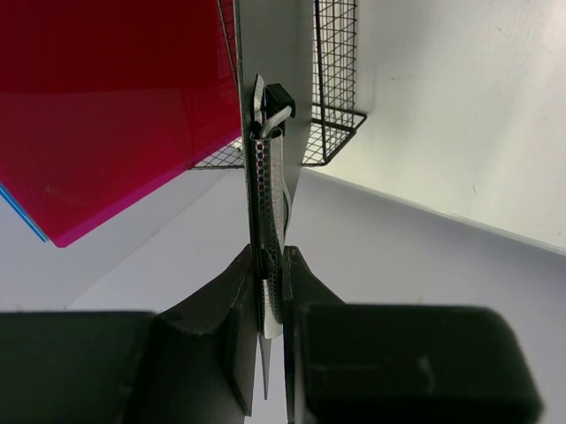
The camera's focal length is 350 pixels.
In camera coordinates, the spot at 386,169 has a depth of 0.492 m.
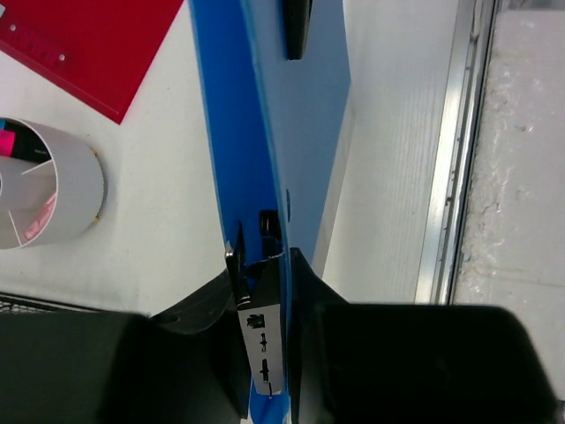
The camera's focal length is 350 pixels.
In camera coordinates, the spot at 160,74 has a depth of 0.435 m.
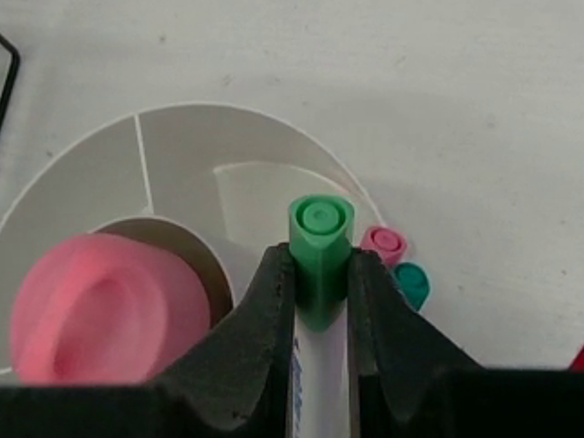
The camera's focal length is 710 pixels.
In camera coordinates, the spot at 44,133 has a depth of 0.364 m.
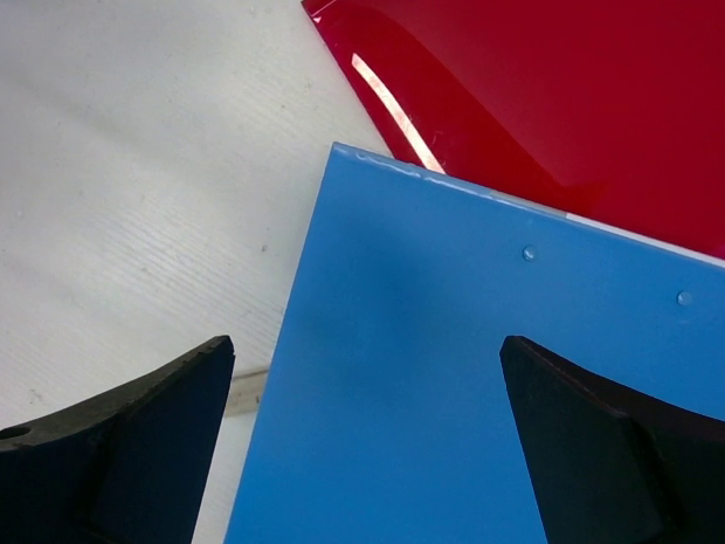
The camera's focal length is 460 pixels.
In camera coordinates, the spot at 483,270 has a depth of 0.241 m.
